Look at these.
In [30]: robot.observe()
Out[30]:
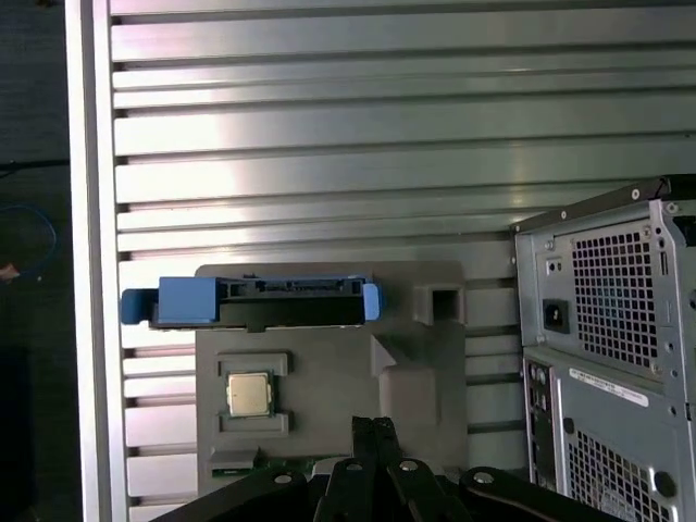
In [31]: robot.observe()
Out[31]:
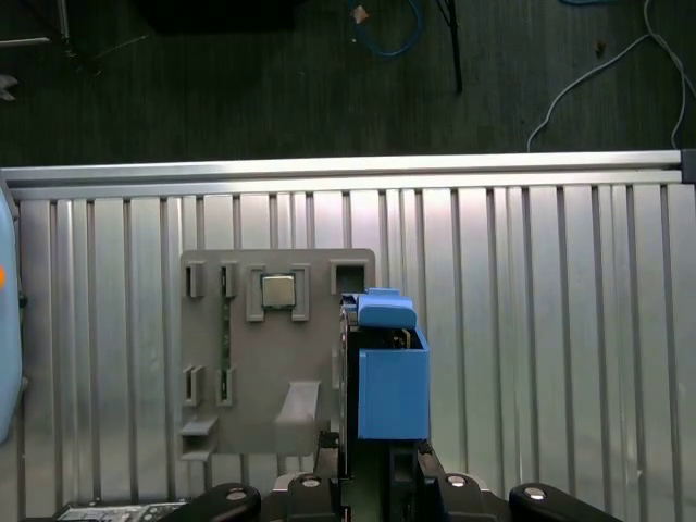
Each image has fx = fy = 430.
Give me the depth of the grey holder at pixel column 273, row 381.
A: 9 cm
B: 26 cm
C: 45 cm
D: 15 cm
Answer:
C: 45 cm
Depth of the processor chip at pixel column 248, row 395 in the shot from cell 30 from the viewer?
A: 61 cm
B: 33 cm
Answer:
B: 33 cm
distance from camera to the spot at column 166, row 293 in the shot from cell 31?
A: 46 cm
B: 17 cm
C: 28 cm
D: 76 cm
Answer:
A: 46 cm
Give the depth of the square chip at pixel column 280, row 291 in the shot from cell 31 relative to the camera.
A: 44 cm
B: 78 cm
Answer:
A: 44 cm
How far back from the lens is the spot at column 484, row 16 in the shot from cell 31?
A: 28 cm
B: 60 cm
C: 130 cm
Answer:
C: 130 cm
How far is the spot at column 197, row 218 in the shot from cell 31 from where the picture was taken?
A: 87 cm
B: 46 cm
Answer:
B: 46 cm
